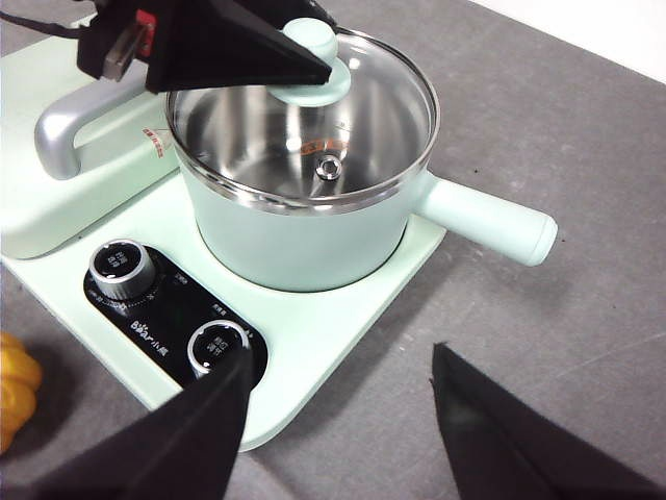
<question>How far apart, point to point, are the point at (385,316) and the point at (288,452) in meters?</question>
<answer>roughly 0.120 m</answer>
<question>When you look at this photo, can you tell me which of the two, the point at (17,398) or the point at (385,316), is positioned farther away from the camera that took it?</question>
<answer>the point at (385,316)</answer>
<question>Estimate how far from the lens the point at (8,190) is. Use meters.</question>
<answer>roughly 0.288 m</answer>
<question>From where the camera stands, is the point at (356,36) or the point at (213,81) closer?</question>
<answer>the point at (213,81)</answer>
<question>How far into the scene is the point at (288,452), counting from the camera in meters?</question>
<answer>roughly 0.298 m</answer>
<question>Find the real distance, not the image one, between the point at (356,36) and the point at (8,190). Use meters.</question>
<answer>roughly 0.232 m</answer>
